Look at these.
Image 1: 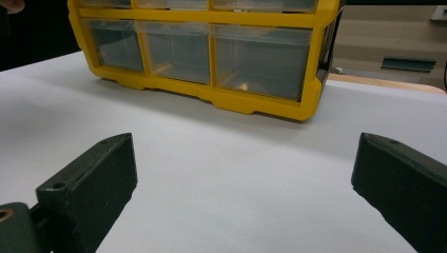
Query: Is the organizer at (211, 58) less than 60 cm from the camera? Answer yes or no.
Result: Yes.
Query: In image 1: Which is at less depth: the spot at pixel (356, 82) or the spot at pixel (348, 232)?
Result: The spot at pixel (348, 232).
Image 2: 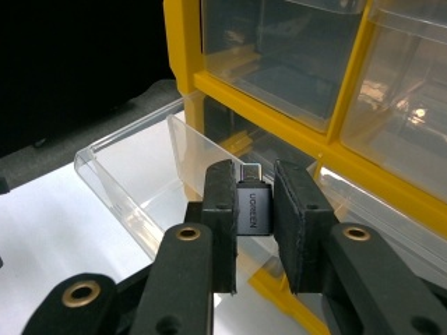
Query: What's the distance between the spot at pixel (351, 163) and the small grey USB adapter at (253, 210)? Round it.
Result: 9 cm.
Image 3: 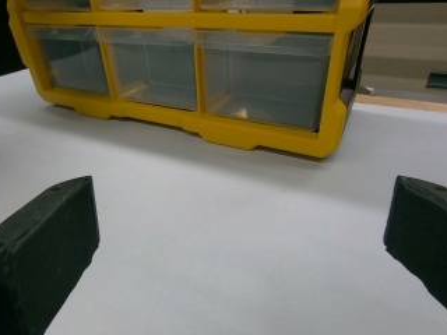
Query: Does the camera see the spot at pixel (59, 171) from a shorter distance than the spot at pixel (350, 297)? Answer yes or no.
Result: No.
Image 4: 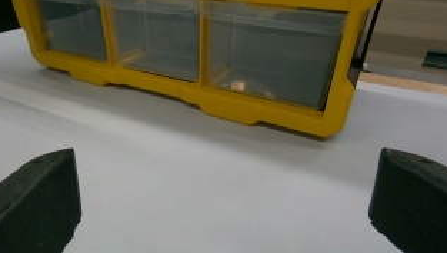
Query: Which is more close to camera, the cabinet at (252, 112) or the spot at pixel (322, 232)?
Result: The spot at pixel (322, 232).
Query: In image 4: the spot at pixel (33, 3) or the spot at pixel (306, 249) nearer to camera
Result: The spot at pixel (306, 249).
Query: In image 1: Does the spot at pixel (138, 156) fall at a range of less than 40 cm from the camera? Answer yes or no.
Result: Yes.
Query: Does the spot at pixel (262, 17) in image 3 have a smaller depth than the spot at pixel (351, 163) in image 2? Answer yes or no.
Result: No.
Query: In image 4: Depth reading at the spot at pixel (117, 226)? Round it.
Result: 19 cm.
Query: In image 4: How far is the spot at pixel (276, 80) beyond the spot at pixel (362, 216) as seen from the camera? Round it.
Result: 8 cm.
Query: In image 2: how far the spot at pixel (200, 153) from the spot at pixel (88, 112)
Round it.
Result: 141 cm.
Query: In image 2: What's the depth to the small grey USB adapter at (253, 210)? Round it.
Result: 10 cm.
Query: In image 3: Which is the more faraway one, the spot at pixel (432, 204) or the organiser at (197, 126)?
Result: The organiser at (197, 126).
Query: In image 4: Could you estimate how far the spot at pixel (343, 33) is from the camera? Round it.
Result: 23 cm.
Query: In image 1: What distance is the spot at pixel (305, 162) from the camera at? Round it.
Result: 22 cm.
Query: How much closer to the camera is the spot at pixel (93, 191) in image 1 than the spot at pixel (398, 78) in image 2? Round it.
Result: 7 cm.
